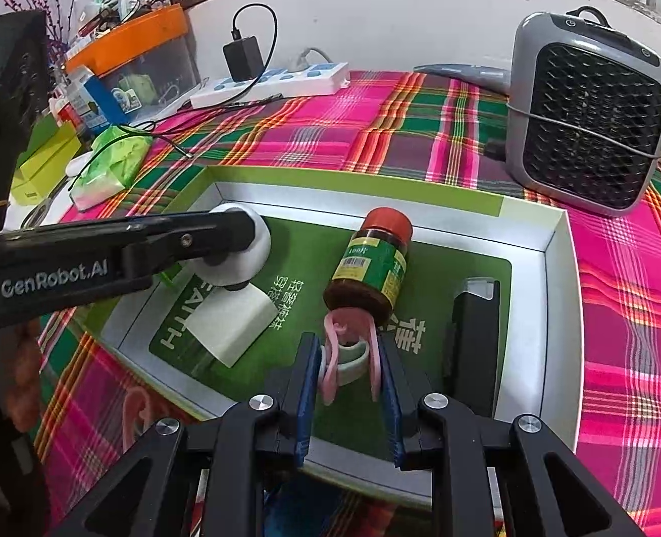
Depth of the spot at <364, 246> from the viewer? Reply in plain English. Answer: Around 137 millimetres.
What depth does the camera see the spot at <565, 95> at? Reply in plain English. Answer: Maybe 120 millimetres.
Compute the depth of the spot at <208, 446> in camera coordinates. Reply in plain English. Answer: Roughly 65 millimetres from the viewpoint.
